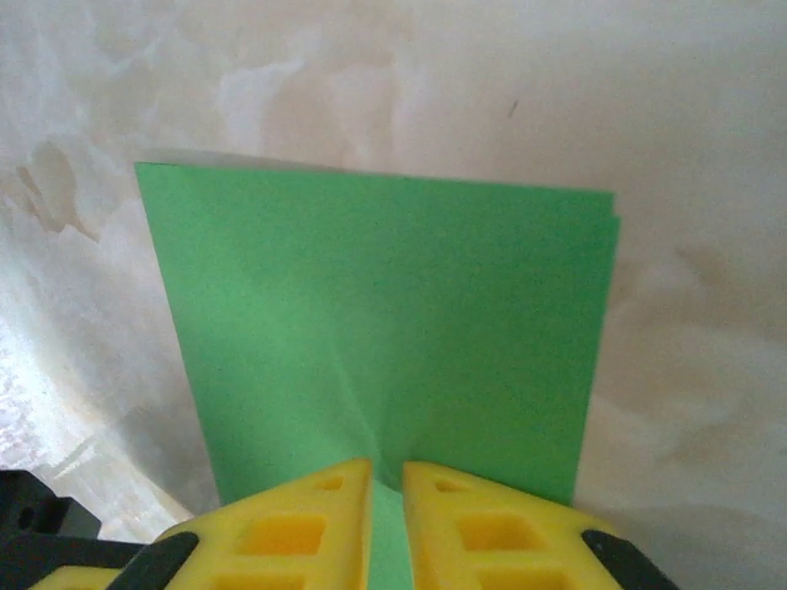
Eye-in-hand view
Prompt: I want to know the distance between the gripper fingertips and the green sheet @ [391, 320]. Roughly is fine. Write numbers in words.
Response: Three centimetres

